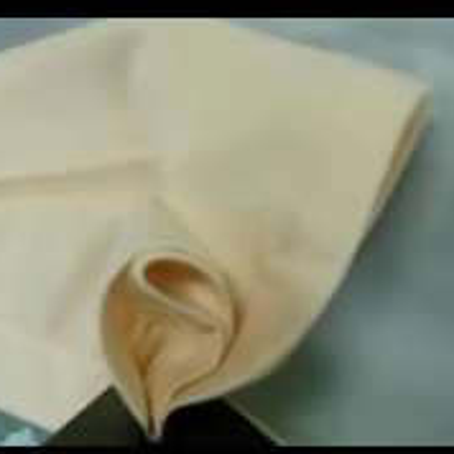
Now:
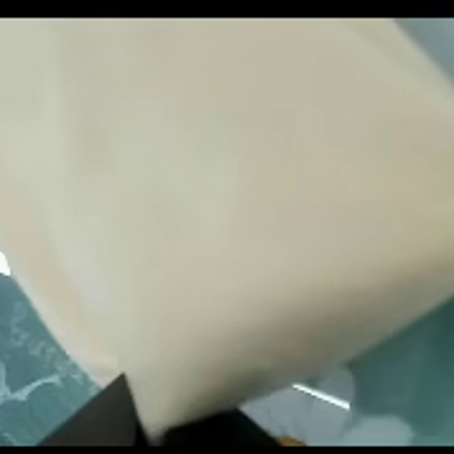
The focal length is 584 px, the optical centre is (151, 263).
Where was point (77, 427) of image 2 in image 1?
on the gripper
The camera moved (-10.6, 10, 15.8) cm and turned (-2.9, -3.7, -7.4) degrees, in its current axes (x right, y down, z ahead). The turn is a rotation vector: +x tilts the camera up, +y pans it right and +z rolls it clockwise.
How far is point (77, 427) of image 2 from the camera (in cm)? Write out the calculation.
Match in image 1: it moves with the camera, so can't triangulate
Depth by eye ≈ 13.9 cm
